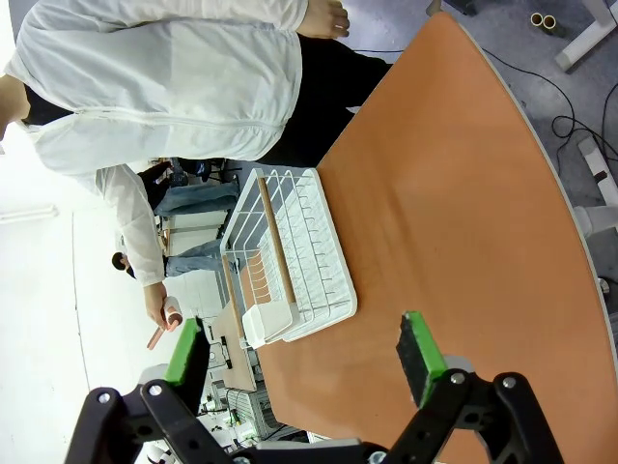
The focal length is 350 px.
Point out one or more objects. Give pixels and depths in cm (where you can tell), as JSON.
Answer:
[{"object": "table", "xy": [444, 193], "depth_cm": 43.6}, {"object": "small roller", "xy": [154, 339]}]

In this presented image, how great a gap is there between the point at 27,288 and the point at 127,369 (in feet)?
4.62

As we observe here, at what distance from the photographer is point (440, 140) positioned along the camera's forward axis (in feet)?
1.41

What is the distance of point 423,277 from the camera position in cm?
48.5

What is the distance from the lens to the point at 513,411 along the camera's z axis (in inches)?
2.99

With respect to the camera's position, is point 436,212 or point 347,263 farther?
point 347,263

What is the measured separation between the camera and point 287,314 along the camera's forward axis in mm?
720

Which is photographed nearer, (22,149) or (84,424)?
(84,424)

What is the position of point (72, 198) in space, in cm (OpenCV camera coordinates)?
(-266.4, -45.2, 329.1)

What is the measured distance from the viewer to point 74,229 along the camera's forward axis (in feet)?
10.91

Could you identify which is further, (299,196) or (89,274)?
(89,274)

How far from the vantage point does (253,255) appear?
1223 mm

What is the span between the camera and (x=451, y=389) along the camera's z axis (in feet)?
0.28

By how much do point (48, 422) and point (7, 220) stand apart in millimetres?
2259

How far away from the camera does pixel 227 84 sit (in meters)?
0.60

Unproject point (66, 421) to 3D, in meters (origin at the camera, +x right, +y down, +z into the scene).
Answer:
(-2.347, 1.763, 2.445)

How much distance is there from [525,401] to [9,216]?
4.52 meters

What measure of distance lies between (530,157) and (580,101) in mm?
827
